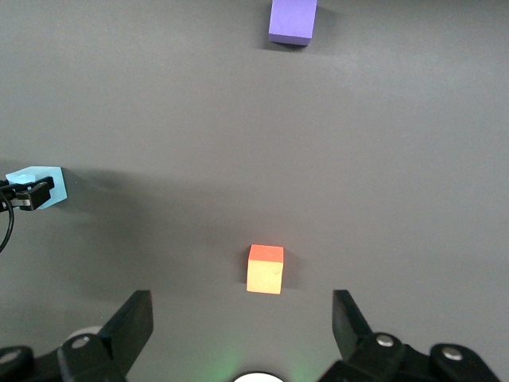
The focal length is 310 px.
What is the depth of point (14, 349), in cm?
10.4
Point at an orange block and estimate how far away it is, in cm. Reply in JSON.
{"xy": [266, 269], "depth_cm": 52.6}
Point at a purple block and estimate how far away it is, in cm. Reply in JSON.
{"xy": [293, 22], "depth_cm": 42.6}
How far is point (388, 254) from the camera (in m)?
0.566
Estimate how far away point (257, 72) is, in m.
0.501
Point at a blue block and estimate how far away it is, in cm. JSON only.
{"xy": [57, 185], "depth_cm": 55.8}
